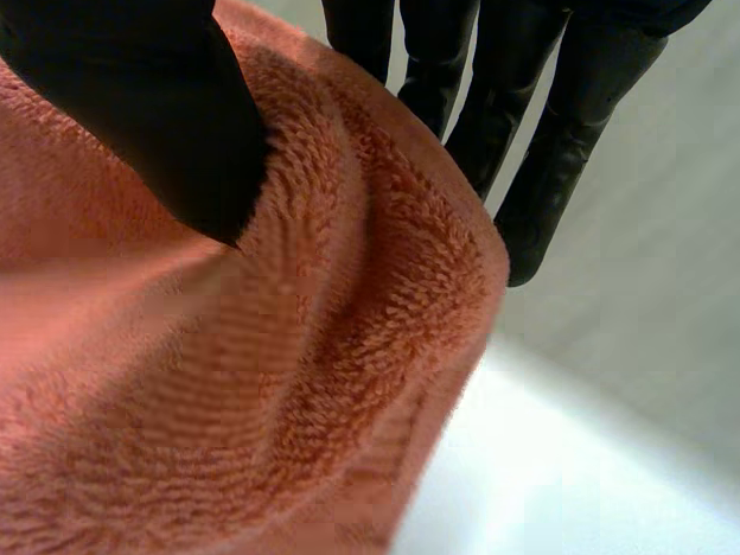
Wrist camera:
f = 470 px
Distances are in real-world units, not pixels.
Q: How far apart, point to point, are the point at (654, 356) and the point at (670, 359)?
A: 1.7 cm
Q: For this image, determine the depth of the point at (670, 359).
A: 53.1 cm
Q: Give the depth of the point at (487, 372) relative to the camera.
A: 48.0 cm
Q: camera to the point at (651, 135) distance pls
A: 50.2 cm
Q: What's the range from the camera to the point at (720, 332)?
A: 49.9 cm
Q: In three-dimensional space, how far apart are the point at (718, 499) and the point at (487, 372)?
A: 22.3 cm
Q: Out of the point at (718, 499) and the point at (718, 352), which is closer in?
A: The point at (718, 499)
